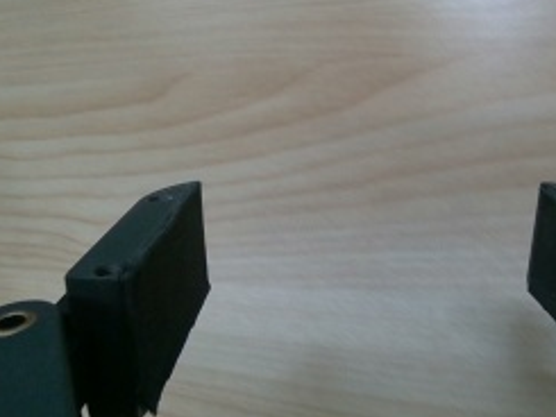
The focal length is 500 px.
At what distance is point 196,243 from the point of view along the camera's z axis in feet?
0.325

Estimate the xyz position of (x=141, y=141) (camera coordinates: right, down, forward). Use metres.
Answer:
(-0.050, -0.025, 0.190)

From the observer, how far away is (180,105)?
193 mm

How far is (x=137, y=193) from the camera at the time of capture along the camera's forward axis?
17.7 cm

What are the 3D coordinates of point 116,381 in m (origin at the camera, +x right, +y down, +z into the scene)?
(-0.023, 0.025, 0.074)

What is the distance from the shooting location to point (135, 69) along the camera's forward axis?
212mm

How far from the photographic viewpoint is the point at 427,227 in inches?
5.41

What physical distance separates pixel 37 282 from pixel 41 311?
0.362ft

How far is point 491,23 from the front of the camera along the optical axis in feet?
0.545

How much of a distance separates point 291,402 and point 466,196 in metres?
0.074

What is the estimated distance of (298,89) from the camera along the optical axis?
0.179 m

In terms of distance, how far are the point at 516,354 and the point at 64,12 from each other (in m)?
0.251

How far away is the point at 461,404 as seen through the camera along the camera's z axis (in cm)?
11.4

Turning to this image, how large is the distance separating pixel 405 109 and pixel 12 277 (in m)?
0.143

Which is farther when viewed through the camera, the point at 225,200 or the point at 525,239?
the point at 225,200

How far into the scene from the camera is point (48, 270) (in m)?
0.172

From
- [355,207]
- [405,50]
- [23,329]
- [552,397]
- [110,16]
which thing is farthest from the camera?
[110,16]

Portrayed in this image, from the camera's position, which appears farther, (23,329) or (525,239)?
(525,239)

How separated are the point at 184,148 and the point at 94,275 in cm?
11.5

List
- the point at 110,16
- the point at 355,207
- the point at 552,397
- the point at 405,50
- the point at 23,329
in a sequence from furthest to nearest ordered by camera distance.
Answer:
the point at 110,16 > the point at 405,50 > the point at 355,207 > the point at 552,397 > the point at 23,329

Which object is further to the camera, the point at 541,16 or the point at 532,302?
the point at 541,16

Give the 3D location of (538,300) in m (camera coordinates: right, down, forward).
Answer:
(0.063, 0.022, 0.115)

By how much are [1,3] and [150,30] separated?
0.363 ft
